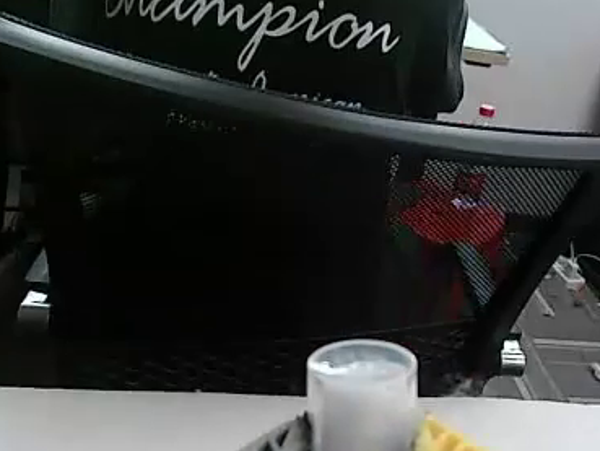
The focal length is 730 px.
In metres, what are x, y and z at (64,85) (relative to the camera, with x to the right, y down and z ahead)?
(-0.148, -0.088, 0.497)

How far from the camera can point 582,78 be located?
1.970 metres

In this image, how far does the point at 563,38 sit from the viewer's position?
6.285ft

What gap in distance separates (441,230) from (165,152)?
0.708ft

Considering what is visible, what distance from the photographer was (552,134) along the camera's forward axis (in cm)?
50.4

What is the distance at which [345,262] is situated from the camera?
0.595m

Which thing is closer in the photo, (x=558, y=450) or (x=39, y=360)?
(x=558, y=450)

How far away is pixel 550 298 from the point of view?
1.987 metres

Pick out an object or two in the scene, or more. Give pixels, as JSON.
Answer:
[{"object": "black mesh chair", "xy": [306, 212]}]

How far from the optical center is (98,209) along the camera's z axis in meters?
0.580

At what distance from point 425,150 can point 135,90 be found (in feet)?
0.612

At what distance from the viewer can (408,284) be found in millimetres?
620

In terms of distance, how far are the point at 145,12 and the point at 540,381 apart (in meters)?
1.351

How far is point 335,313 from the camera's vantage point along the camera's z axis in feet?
2.068

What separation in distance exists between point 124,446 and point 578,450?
0.302 metres

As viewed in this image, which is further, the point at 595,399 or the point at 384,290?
the point at 595,399

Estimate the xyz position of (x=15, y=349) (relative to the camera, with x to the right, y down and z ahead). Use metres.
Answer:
(-0.259, 0.114, 0.704)

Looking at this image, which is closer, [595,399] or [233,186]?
[233,186]
